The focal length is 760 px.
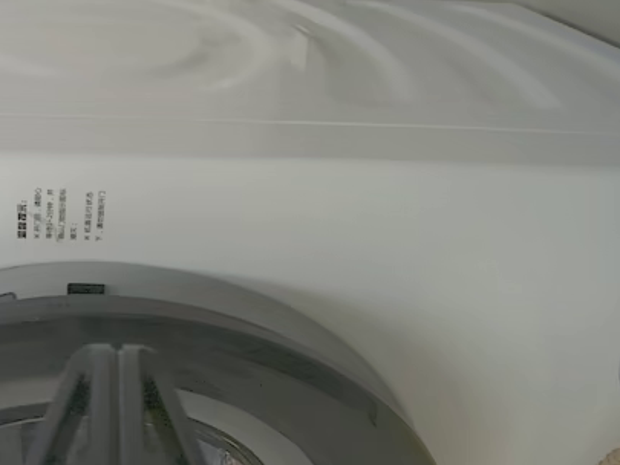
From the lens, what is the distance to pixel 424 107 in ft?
1.530

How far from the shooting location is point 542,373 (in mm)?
504

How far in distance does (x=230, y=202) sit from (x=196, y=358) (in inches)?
3.19

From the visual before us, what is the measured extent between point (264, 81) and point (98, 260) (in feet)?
0.509

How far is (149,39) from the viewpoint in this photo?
499 millimetres

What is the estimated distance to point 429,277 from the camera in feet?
1.459

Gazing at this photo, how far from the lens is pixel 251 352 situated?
1.224 feet

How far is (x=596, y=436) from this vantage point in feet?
1.795

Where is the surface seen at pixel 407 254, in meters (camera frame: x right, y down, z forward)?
(0.050, 0.012, 0.433)

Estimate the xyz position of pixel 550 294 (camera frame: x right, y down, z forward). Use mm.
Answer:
(129, 35, 471)

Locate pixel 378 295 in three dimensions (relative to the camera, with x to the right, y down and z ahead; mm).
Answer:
(36, 36, 444)

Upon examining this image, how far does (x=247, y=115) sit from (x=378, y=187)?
80 mm

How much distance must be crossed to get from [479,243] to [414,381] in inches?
3.91

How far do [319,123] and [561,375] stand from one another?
220mm

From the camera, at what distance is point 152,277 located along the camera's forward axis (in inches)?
14.97

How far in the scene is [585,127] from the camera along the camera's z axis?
47.4 centimetres

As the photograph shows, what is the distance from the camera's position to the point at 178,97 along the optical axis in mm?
423
